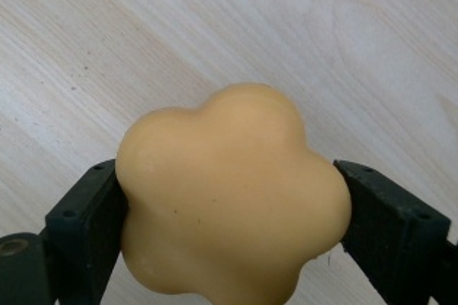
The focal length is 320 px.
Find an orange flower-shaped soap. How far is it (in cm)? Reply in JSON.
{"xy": [238, 197], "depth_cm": 6.8}
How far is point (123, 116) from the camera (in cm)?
16.1
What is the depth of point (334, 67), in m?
0.156
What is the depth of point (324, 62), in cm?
15.6
